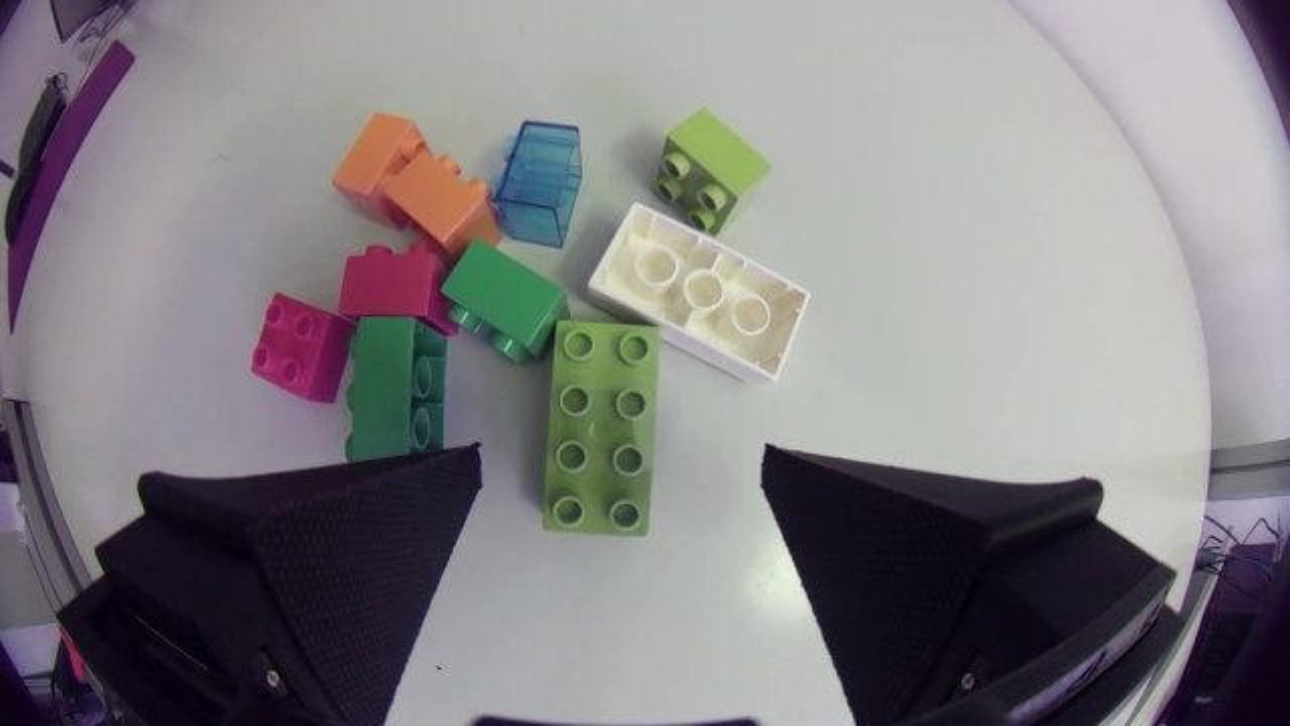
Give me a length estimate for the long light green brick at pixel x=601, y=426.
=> 6 cm.
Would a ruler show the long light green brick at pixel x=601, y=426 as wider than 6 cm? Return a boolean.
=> False
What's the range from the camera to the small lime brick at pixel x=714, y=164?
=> 14 cm.
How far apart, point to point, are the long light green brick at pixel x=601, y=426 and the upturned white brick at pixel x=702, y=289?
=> 5 cm.
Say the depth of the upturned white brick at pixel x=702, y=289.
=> 14 cm.
